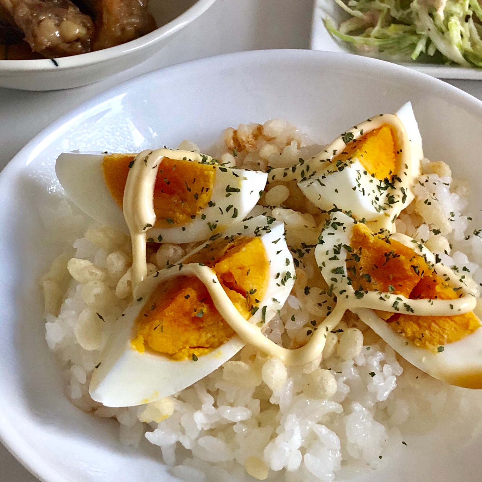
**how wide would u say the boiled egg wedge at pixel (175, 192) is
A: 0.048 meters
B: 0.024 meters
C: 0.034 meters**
B

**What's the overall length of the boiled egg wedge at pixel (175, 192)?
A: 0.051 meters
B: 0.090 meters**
A

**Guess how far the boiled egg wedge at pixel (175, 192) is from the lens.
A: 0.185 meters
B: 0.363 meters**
A

